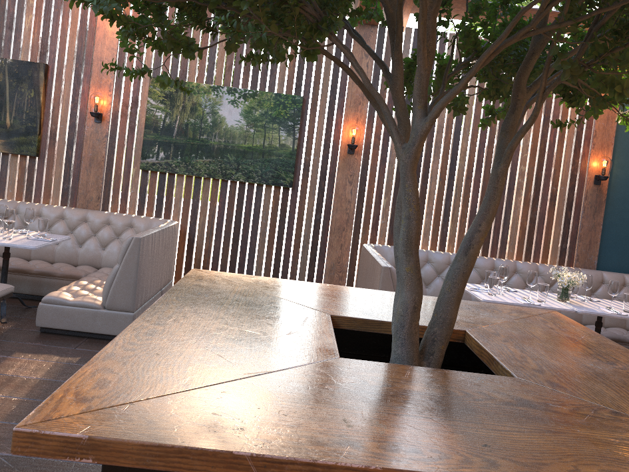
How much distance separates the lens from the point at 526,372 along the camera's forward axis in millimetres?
1798

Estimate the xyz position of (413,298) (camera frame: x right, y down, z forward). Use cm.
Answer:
(31, 20, 187)

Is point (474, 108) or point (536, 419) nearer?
point (536, 419)

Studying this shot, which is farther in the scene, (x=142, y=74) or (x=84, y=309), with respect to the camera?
(x=84, y=309)

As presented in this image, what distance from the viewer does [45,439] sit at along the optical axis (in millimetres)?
1069

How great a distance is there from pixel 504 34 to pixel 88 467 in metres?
2.64

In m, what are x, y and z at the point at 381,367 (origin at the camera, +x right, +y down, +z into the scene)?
(0.19, 0.37, 1.67)

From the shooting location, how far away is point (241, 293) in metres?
2.41

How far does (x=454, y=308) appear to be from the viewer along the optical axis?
194 centimetres

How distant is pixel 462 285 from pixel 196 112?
4.87 m

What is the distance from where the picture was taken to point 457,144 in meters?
6.41

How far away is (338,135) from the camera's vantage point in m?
6.36

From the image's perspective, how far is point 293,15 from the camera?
1719 millimetres

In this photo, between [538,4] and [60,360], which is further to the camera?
[538,4]

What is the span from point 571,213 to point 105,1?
19.5 ft

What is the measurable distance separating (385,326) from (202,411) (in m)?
1.12

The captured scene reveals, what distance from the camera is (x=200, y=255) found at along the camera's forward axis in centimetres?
646

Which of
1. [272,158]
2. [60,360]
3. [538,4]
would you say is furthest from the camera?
[538,4]

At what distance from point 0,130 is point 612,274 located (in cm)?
674

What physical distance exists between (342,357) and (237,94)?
13.8 ft

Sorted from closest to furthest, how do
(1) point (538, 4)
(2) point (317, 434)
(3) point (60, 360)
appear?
(2) point (317, 434) → (3) point (60, 360) → (1) point (538, 4)

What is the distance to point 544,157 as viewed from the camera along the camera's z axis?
6449 millimetres

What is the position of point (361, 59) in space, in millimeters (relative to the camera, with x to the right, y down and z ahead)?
(513, -1910, 6274)
